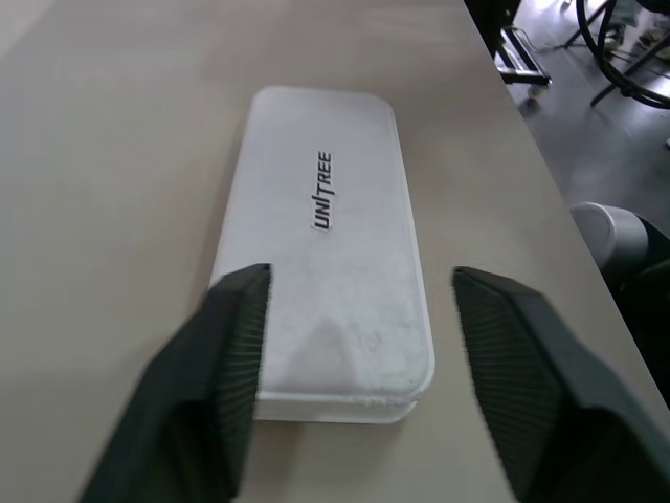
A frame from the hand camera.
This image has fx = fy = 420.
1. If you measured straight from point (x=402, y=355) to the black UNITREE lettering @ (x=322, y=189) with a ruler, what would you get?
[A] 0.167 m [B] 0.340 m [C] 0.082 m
C
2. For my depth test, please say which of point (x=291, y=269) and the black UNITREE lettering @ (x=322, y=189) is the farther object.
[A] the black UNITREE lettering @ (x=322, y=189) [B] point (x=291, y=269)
A
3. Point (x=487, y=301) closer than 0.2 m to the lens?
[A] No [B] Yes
B
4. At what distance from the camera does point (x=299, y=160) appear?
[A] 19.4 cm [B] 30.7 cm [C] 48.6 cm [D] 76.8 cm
A
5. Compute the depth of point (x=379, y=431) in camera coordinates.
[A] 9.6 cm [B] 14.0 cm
B
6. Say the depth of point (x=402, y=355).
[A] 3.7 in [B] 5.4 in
B
